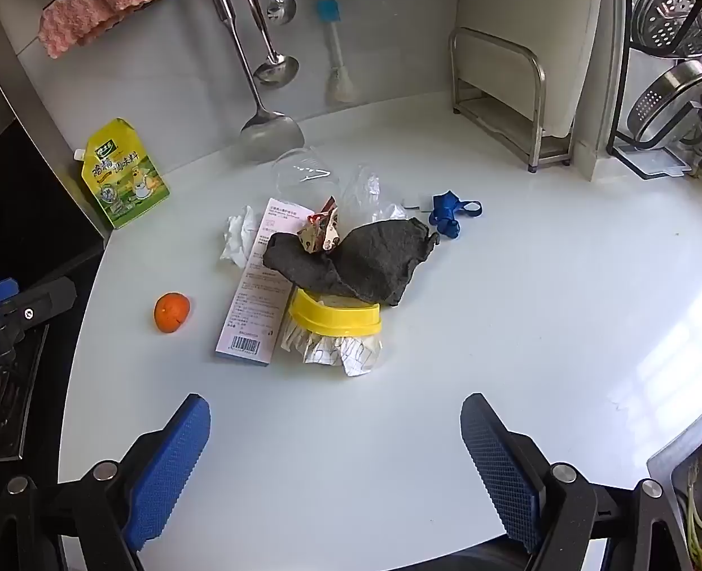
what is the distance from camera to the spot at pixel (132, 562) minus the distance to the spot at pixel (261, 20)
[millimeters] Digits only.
-304
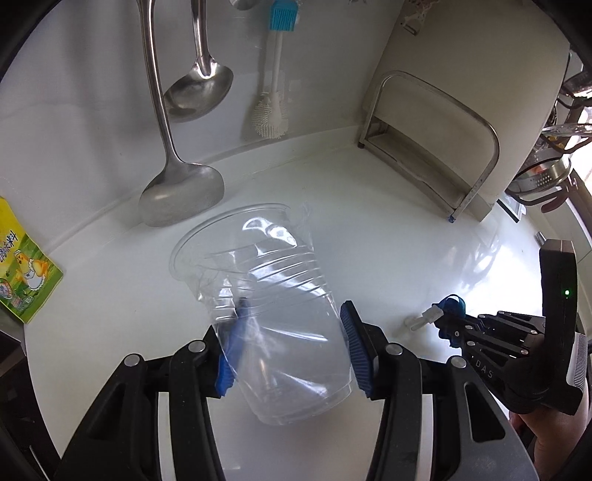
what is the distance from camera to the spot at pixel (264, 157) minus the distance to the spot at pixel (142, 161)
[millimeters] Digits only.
100
